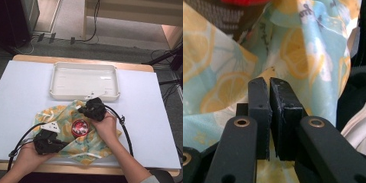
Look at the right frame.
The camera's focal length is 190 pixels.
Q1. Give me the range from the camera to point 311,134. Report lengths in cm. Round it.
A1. ~7 cm

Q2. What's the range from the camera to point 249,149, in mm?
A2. ~59 mm

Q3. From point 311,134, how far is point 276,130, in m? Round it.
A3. ~0.02 m

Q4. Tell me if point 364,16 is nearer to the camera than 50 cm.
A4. yep

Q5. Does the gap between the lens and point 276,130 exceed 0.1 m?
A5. nope

